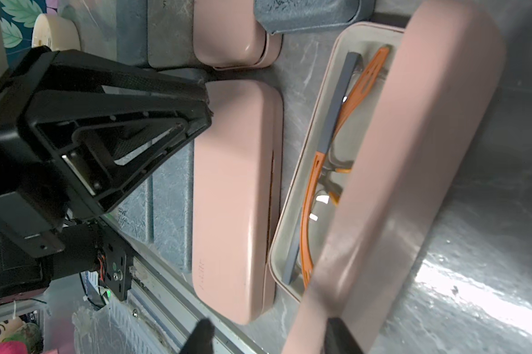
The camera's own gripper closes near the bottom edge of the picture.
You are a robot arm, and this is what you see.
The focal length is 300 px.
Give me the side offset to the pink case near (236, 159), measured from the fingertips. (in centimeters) Left 1.5 cm.
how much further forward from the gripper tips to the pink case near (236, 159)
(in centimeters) 12.6 cm.
